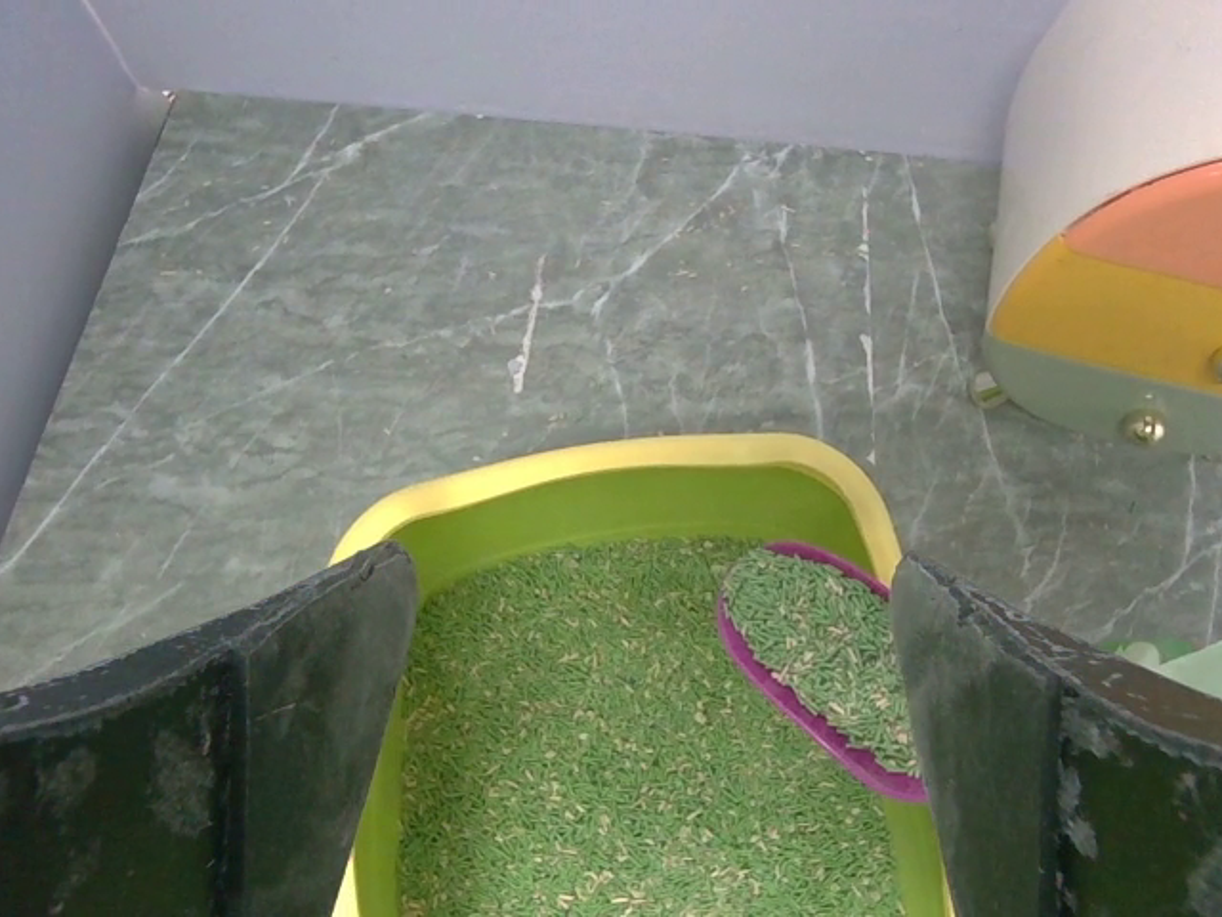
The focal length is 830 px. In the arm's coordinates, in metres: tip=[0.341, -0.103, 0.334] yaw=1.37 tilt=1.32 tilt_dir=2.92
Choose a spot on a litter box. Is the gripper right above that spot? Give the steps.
Litter box: at (505, 495)
Where the gripper would land: (627, 741)
Offset right in the picture ≈ -0.057 m
Offset up in the picture ≈ 0.084 m
Picture right, in the arm's axes = (cos(yaw), sin(yaw)) = (cos(1.37), sin(1.37)) = (0.199, 0.980)
Picture up, in the arm's axes = (-sin(yaw), cos(yaw)) = (-0.980, 0.199)
Move = offset right × picture right + offset up × picture up = -0.057 × (0.199, 0.980) + 0.084 × (-0.980, 0.199) = (-0.094, -0.039) m
Target = tip + move = (0.341, -0.103) + (-0.094, -0.039) = (0.247, -0.142) m
Length of the move = √((-0.094)² + (-0.039)²) = 0.102 m
Lined up (within 0.02 m)? 0.102 ≥ 0.02, so no
